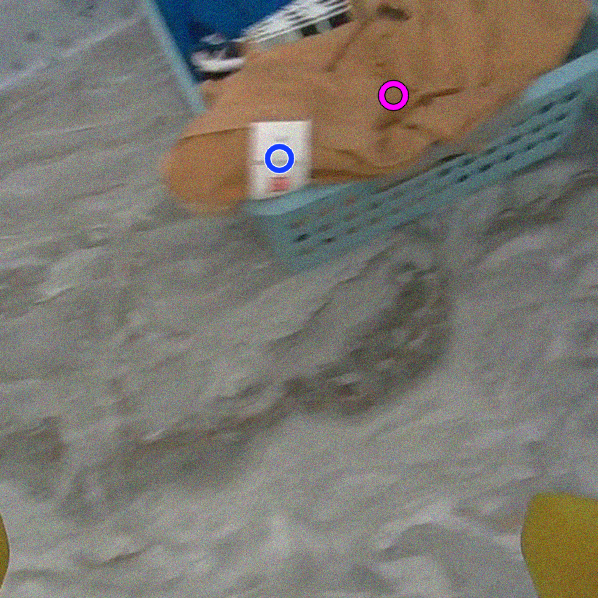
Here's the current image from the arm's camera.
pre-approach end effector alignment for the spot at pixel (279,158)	Right: 0.9cm; up: 3.8cm.
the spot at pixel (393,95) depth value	25.5cm.
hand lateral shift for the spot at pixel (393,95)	Right: 6.5cm.
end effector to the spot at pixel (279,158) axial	18.2cm.
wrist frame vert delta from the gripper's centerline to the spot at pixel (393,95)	Up: 6.4cm.
